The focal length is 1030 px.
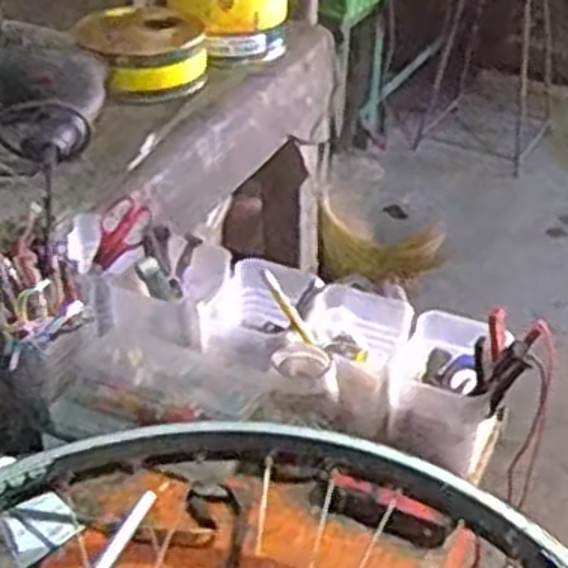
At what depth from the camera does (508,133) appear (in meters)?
2.421

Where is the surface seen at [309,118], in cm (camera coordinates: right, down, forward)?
(3.8, -24.2, 150.0)

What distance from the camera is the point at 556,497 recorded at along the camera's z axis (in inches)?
58.31

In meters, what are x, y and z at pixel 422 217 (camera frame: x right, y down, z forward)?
(0.288, -0.138, 2.122)

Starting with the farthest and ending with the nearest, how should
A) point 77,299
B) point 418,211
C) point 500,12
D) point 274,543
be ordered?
point 500,12
point 418,211
point 77,299
point 274,543

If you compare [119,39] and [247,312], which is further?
[119,39]

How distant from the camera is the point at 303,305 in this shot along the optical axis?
0.928 metres

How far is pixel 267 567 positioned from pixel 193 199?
564 mm

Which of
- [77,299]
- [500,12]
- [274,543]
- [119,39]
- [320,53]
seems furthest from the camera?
[500,12]

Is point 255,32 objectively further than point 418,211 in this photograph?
No

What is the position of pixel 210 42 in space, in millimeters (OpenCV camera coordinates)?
(-96, -315, 1352)

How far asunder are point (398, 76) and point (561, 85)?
40.8 cm

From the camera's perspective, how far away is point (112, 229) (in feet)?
3.431

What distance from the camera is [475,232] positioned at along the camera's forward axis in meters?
2.091

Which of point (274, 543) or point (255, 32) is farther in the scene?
point (255, 32)

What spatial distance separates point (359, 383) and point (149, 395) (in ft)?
0.590

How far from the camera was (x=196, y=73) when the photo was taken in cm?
133.5

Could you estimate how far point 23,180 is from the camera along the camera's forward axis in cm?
111.5

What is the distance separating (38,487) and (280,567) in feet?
0.691

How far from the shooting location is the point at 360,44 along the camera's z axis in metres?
2.189

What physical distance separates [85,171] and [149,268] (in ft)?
0.869

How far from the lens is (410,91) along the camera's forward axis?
252.8 cm

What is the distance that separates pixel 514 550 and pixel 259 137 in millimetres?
842
